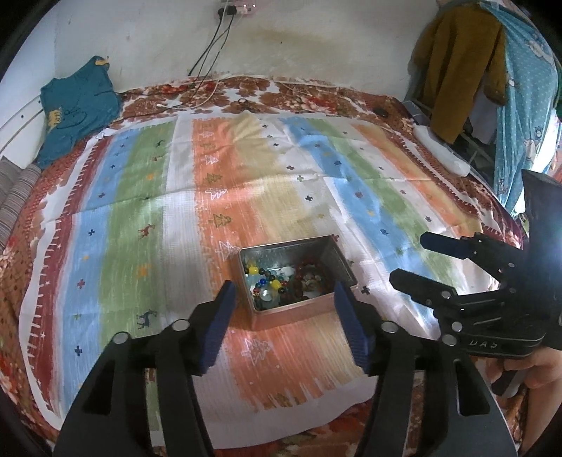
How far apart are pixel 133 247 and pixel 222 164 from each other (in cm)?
28.2

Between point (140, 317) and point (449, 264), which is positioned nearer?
point (140, 317)

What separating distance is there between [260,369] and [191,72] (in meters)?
1.147

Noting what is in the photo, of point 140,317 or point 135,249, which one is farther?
point 135,249

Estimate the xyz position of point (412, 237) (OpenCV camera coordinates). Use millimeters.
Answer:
(298, 12, 444)

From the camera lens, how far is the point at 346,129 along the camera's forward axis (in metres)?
0.779

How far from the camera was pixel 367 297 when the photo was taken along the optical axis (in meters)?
0.309

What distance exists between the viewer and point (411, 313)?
296 millimetres

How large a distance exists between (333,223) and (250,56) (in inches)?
37.10

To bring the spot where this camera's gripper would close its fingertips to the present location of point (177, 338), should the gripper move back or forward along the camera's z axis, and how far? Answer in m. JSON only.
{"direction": "back", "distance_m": 0.062}

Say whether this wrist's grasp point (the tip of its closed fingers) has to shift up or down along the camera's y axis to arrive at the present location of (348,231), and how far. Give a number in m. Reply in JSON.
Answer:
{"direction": "up", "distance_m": 0.036}

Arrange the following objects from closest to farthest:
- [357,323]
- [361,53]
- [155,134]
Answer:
[357,323] → [155,134] → [361,53]

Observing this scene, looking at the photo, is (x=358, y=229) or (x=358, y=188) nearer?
(x=358, y=229)

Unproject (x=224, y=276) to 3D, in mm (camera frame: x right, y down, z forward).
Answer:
(-88, 66, 305)

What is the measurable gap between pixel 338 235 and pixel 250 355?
0.257 metres

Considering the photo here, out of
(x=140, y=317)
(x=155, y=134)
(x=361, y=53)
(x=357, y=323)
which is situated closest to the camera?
(x=357, y=323)

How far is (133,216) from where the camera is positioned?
0.331 meters

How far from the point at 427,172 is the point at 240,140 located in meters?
0.739

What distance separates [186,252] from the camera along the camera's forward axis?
31.2cm

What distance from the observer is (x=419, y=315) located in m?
0.296

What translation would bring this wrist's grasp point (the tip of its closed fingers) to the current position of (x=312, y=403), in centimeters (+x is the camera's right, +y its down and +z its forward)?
(3.1, 15.9, 5.6)

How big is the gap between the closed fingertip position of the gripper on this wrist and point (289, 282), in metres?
0.189

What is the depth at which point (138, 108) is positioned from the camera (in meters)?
0.613

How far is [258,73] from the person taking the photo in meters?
0.864

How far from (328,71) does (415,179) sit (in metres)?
0.781

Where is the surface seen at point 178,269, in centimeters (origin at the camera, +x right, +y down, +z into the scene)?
(-15.7, 5.6, 29.0)

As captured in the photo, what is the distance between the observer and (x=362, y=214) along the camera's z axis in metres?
0.459
